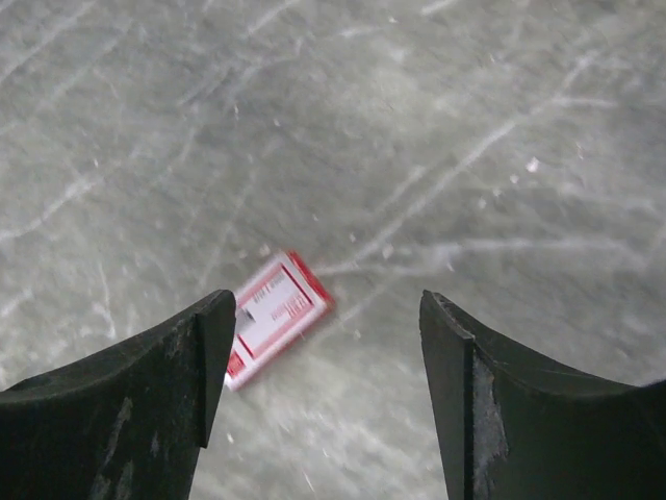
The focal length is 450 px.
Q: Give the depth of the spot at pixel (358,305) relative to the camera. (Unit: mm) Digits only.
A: 232
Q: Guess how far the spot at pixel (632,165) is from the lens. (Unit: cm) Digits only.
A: 21
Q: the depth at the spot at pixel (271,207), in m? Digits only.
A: 0.25
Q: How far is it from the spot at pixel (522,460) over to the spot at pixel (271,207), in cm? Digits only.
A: 20
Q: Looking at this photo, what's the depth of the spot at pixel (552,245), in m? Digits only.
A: 0.21
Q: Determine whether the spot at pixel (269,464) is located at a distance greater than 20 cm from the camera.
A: yes
